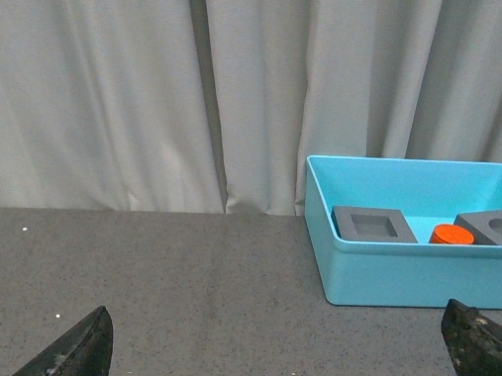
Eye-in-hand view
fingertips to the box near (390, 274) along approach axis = 29.7 cm
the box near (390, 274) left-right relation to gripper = right
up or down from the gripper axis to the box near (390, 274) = down
